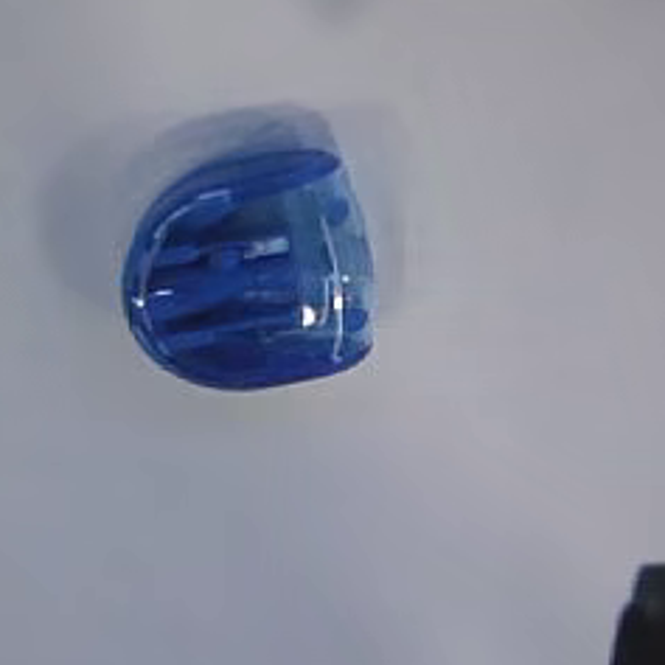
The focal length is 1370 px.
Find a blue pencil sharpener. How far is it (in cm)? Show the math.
Pixel: (251, 279)
Edge pixels: (121, 288), (369, 253)
Size in pixels = sqrt((369 - 121)^2 + (288 - 253)^2) = 250 px
Physical size ≈ 4.0 cm
Depth = focal length * physical size / size in pixels = 1370 * 4.0 / 250 = 21.9 cm
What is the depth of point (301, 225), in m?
0.22
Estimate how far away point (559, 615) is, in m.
0.26
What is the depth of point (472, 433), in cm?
24.7
